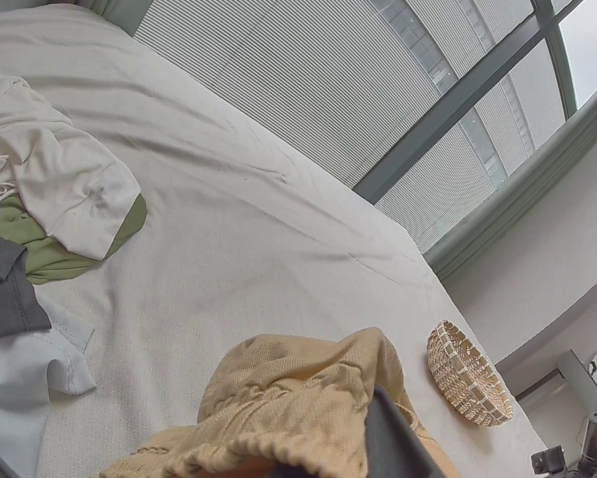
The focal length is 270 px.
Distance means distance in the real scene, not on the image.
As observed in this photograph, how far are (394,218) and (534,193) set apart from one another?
113.5 cm

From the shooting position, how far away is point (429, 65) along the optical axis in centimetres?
109.6

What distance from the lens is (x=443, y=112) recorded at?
1.197 metres

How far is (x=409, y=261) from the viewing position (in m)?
1.047

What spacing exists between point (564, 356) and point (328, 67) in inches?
97.50

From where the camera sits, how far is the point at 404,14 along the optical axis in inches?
36.43

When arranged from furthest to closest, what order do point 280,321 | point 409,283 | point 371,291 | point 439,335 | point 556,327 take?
point 556,327, point 409,283, point 371,291, point 439,335, point 280,321

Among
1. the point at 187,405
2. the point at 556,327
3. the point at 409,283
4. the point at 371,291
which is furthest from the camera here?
the point at 556,327

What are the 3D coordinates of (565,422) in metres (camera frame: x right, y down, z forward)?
(2.094, 1.525, 1.166)

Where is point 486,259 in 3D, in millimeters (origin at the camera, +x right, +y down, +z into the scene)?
(1444, 154, 1731)

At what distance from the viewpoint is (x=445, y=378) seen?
0.425 meters

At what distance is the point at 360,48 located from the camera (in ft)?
3.364

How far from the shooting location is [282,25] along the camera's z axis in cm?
92.4

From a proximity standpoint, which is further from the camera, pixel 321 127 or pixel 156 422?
pixel 321 127

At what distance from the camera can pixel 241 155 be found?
0.666m

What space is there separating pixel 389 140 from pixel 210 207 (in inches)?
48.15

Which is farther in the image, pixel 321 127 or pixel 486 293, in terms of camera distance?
pixel 486 293

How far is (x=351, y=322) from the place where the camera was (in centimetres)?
45.3

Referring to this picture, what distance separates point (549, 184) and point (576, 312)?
3.338ft

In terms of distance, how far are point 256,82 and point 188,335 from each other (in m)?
1.108

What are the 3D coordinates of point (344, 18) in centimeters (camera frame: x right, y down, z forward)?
(15.8, -94.5, 93.1)

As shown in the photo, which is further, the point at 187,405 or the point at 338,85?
the point at 338,85

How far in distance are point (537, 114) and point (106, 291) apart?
2.161 meters
